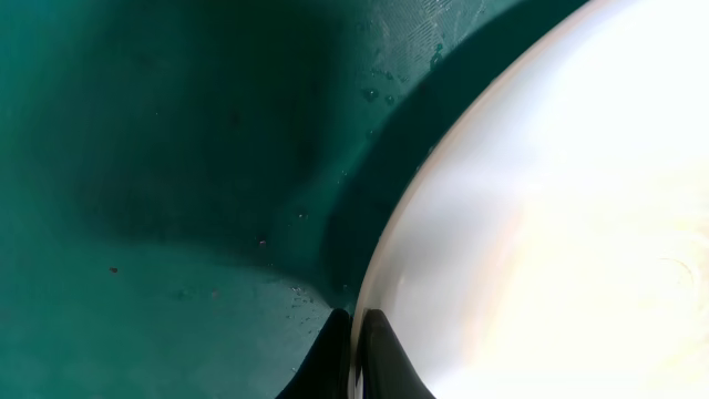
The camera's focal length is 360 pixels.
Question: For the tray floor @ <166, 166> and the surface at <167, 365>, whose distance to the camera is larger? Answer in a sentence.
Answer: My answer is the surface at <167, 365>.

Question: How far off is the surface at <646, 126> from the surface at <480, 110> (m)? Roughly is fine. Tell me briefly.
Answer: Best guess: 0.04 m.

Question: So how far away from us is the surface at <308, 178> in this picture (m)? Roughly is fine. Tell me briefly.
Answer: About 0.09 m from the camera.

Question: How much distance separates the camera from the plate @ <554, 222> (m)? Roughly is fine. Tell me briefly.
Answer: Somewhere near 0.10 m.

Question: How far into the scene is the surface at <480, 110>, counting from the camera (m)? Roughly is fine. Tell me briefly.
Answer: Depth: 0.08 m.

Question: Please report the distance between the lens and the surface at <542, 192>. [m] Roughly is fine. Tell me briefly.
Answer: Roughly 0.09 m from the viewpoint.

